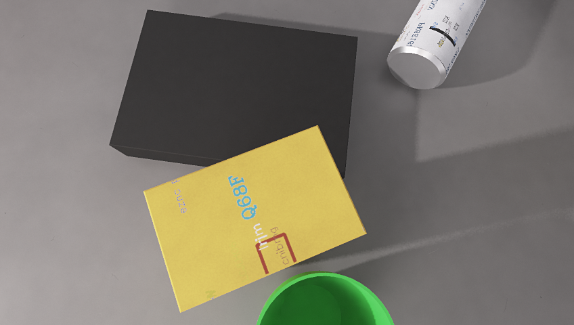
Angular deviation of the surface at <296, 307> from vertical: 90°
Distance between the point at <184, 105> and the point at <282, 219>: 22.3 cm
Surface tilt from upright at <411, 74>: 0°
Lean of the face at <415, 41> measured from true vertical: 62°
